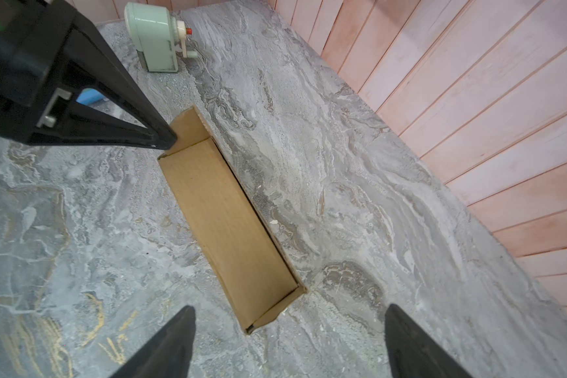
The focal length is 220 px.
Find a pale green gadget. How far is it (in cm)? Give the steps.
Location: (155, 29)
Endpoints: (134, 44), (184, 24)
Span in pixels = √((184 - 134)² + (44 - 24)²) = 54 px
Physical span ≈ 8.5 cm
Distance from the camera = focal length × physical span / span in pixels = 220 × 8.5 / 54 = 34.6 cm
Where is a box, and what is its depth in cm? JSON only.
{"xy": [259, 279], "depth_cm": 17.2}
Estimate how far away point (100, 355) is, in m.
0.239
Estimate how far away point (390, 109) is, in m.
0.515
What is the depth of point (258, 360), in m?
0.276
